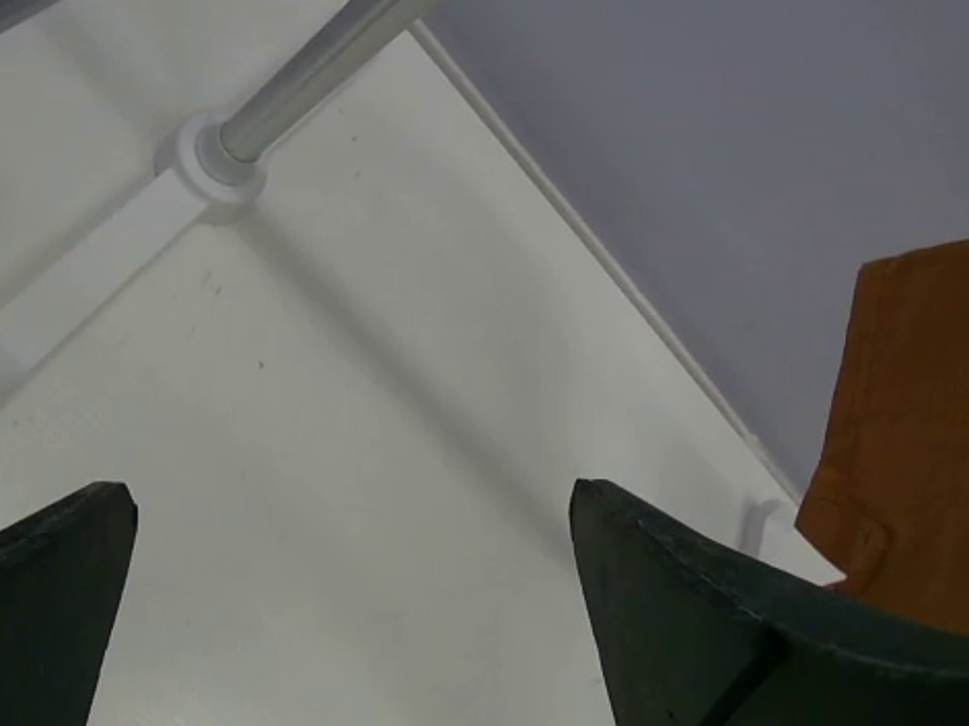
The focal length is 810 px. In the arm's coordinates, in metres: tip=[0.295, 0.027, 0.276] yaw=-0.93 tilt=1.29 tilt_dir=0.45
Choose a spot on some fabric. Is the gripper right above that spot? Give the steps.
Fabric: pixel (918, 504)
Going straight down, the gripper lands at: (39, 615)
Error right in the image ~ 0.380 m
Error up in the image ~ 0.057 m
Image right, in the arm's axes = (cos(yaw), sin(yaw)) = (cos(-0.93), sin(-0.93)) = (0.598, -0.802)
Image up, in the arm's axes = (-sin(yaw), cos(yaw)) = (0.802, 0.598)
Move = error right * image right + error up * image up = 0.380 * (0.598, -0.802) + 0.057 * (0.802, 0.598) = (0.273, -0.271) m
Goal = tip + move = (0.295, 0.027) + (0.273, -0.271) = (0.568, -0.244) m
Length of the move = sqrt(0.273**2 + (-0.271)**2) = 0.385 m
Lined up (within 0.02 m)? 0.385 >= 0.02, so no
